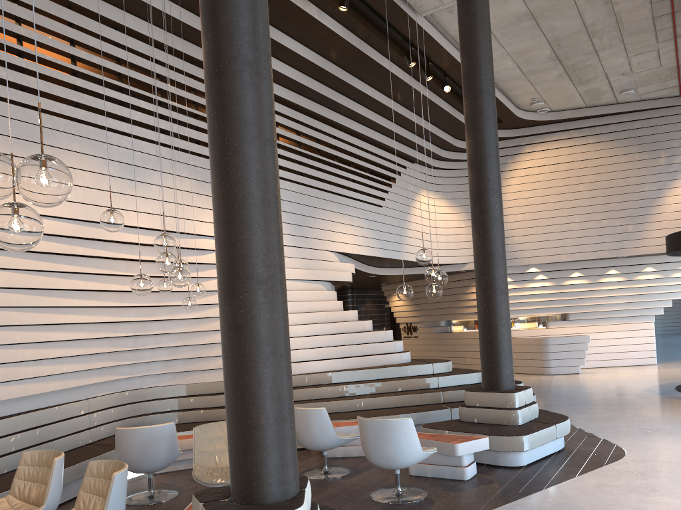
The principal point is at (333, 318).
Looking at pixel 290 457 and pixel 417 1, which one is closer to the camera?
pixel 290 457

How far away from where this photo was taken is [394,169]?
1283cm

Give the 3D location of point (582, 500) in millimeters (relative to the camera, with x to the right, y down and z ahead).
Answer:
(2083, 1528, 4913)

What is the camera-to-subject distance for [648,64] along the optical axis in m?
11.2

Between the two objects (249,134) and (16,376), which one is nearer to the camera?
(249,134)

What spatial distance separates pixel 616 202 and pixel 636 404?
20.1ft

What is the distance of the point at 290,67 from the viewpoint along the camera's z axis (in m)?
8.96

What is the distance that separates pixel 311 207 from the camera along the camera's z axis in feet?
32.5

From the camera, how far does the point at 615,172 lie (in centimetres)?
1356

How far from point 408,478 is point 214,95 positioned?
167 inches

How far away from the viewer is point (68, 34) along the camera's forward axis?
627 cm

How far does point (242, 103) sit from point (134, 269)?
4.42m

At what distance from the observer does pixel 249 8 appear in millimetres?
3093

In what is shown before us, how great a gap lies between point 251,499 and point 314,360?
19.1 feet

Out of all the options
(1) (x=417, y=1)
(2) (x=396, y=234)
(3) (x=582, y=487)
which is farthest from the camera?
(2) (x=396, y=234)

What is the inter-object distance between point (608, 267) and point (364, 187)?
7.10 metres

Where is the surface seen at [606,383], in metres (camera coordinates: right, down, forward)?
(5.58, 1.34, 12.00)

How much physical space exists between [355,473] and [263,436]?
136 inches

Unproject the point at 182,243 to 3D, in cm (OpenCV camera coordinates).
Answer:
(-192, -95, 744)

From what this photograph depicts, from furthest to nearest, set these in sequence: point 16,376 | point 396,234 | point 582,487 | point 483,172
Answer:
point 396,234
point 483,172
point 16,376
point 582,487

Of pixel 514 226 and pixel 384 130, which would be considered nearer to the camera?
pixel 384 130

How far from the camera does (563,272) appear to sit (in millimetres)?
14552

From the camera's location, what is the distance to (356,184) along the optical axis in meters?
11.3
